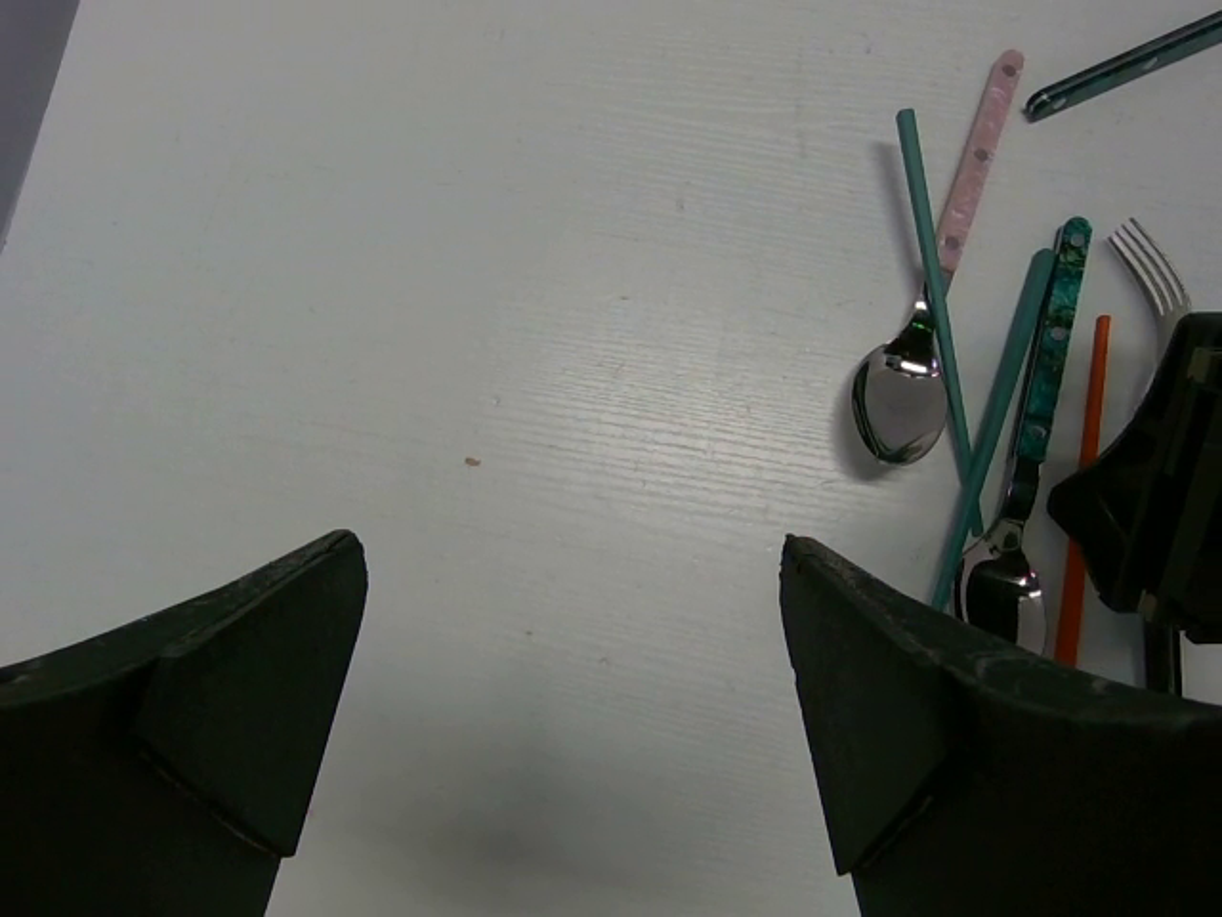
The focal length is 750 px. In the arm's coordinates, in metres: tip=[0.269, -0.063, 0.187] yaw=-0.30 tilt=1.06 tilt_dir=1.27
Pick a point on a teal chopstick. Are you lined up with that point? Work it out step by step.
Teal chopstick: at (1024, 323)
Going straight down, the gripper lands at: (589, 578)
Error right in the image ~ 0.192 m
Error up in the image ~ 0.111 m
Image right, in the arm's axes = (cos(yaw), sin(yaw)) = (cos(-0.30), sin(-0.30)) = (0.955, -0.296)
Image up, in the arm's axes = (-sin(yaw), cos(yaw)) = (0.296, 0.955)
Move = error right * image right + error up * image up = 0.192 * (0.955, -0.296) + 0.111 * (0.296, 0.955) = (0.216, 0.049) m
Target = tip + move = (0.269, -0.063) + (0.216, 0.049) = (0.485, -0.014) m
Length of the move = sqrt(0.216**2 + 0.049**2) = 0.221 m
Lined up (within 0.02 m)? 0.221 >= 0.02, so no
